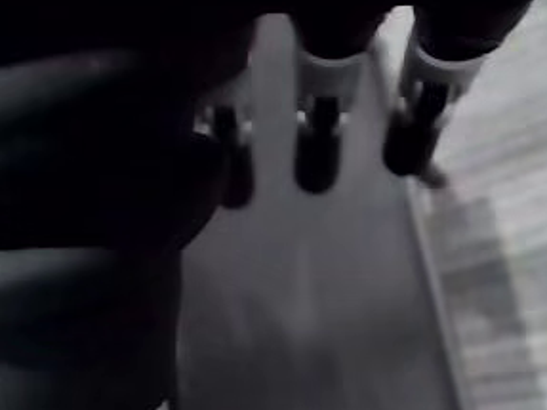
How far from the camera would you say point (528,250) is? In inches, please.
22.8 inches
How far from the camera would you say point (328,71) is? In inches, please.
5.3 inches
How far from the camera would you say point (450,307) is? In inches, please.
24.4 inches
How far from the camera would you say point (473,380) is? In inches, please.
23.4 inches
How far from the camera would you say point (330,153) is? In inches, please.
7.3 inches
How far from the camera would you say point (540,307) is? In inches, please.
22.3 inches
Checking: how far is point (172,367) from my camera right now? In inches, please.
3.2 inches
